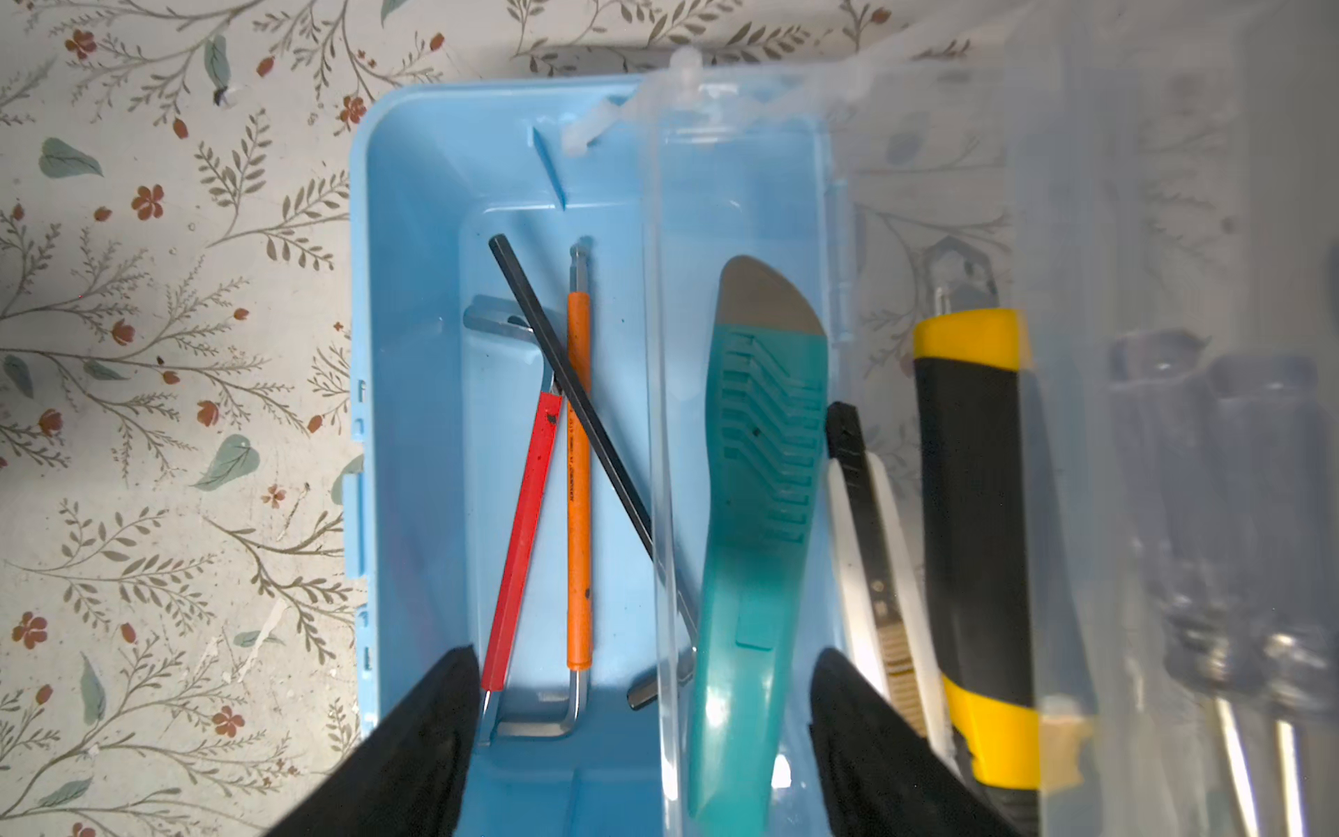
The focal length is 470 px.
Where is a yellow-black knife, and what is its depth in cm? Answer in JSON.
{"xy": [971, 508], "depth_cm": 13.0}
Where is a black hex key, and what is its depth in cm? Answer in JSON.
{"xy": [599, 434], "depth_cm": 20.8}
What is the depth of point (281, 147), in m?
0.227
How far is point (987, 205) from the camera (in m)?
0.218
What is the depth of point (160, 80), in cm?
22.9
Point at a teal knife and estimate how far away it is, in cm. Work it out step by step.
Location: (761, 464)
Edges: (707, 545), (807, 550)
Size in the image = √((807 - 707)² + (550 - 545)²) = 100 px
Real size ≈ 2.8 cm
Depth = focal length · real size / size in the image = 470 · 2.8 / 100 = 13.2 cm
